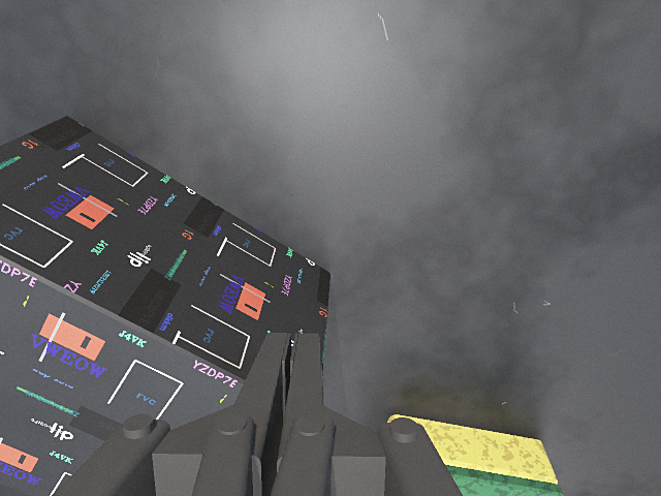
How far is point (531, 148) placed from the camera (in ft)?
0.552

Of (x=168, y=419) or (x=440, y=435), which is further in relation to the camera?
(x=440, y=435)

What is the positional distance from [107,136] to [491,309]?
0.522ft

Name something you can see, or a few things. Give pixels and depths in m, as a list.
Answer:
- box (125, 301): 0.121 m

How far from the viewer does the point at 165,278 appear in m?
0.136

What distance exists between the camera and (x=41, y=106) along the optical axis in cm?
16.9

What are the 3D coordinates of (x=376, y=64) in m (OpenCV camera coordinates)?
(0.015, -0.059, 0.158)

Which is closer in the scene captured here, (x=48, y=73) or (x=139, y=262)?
(x=139, y=262)

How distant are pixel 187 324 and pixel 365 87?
93mm

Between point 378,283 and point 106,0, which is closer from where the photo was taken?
point 106,0

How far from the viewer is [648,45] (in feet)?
0.498

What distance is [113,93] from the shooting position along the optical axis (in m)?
0.165

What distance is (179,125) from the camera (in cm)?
17.0

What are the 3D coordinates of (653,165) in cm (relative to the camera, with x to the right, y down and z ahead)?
(11.1, -2.8, 16.9)

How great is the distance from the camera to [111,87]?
0.165 metres

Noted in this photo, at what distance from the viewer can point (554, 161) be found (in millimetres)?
170

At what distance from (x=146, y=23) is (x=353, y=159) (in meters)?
0.079

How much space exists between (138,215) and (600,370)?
19.6cm
